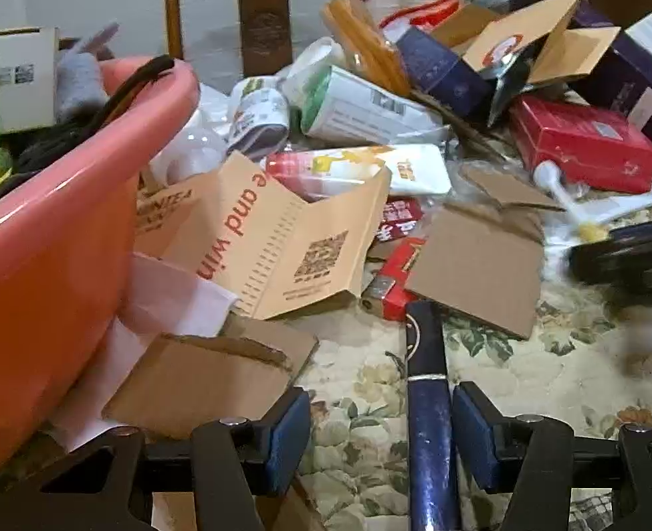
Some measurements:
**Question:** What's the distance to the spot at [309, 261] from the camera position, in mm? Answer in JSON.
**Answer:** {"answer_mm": 228}

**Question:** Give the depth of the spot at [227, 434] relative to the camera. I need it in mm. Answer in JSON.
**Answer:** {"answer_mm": 96}

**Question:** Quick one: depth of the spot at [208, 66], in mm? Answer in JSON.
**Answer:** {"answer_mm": 1337}

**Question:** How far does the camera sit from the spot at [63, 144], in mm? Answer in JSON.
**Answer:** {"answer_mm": 176}

